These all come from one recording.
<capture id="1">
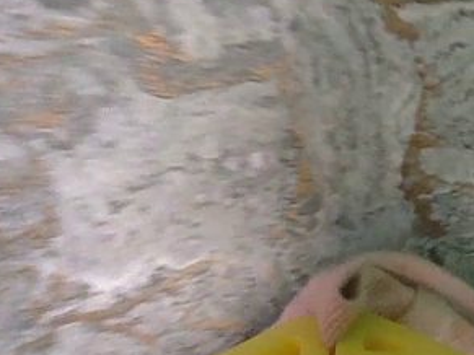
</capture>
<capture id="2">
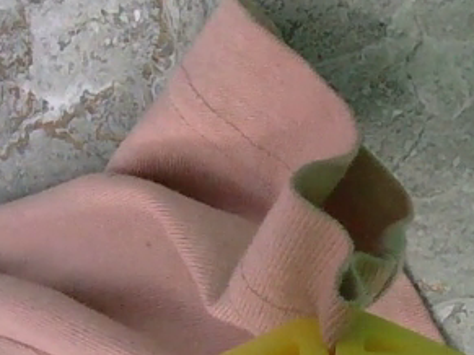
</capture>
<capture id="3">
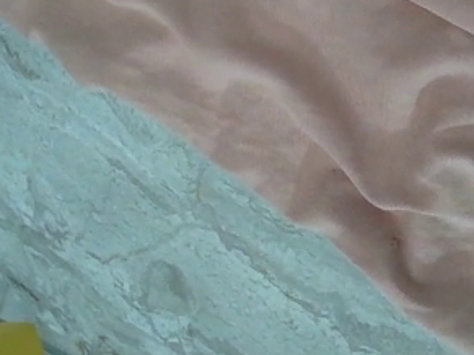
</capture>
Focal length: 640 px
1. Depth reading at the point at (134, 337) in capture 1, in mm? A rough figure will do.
127
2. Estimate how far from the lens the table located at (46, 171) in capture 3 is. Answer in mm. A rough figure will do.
360
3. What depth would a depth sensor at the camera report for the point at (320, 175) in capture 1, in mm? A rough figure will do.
101
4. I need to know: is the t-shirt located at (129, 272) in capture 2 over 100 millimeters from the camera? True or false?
True
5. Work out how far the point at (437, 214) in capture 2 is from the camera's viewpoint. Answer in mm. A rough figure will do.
130
